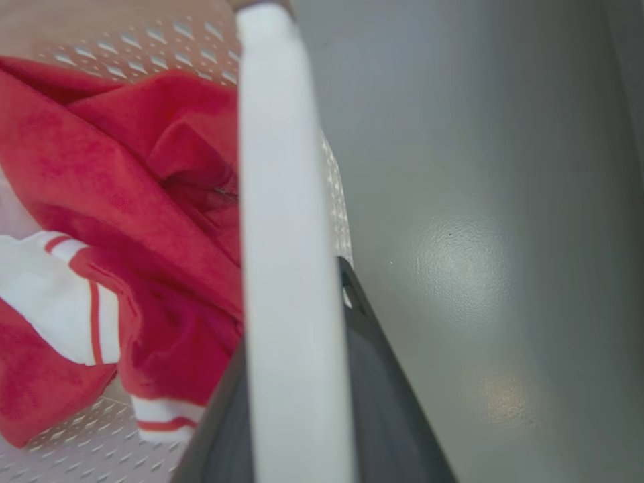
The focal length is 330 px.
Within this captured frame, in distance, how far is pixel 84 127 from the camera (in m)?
0.13

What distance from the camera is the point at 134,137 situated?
13.8 centimetres

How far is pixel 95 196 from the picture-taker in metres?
0.13

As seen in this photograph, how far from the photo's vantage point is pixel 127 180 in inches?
5.04

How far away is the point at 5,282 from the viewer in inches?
5.10

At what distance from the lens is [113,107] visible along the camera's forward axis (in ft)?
0.44

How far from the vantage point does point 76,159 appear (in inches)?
5.01

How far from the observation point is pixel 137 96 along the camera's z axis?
13.5 centimetres

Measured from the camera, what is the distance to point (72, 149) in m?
0.13
